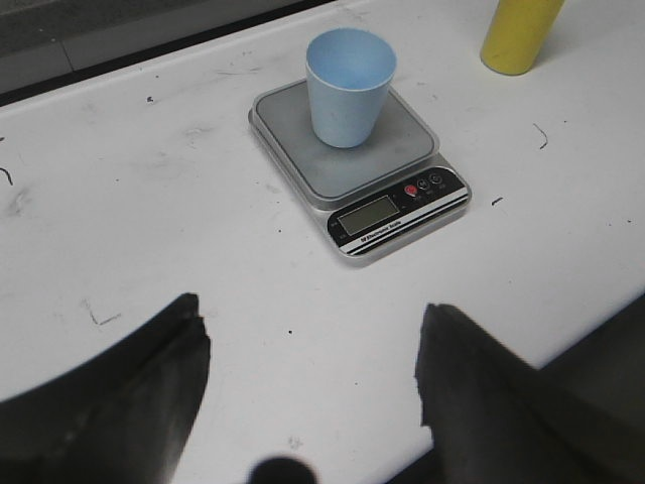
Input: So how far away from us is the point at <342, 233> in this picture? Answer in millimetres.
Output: I'd say 428 mm.
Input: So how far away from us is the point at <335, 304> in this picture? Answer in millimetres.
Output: I'd say 414 mm.
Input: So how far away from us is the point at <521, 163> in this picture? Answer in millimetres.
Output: I'd say 513 mm.
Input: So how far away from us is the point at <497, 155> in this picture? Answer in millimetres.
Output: I'd say 517 mm.
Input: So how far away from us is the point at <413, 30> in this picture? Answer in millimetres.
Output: I'd say 625 mm.
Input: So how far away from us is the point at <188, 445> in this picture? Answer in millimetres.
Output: I'd say 346 mm.
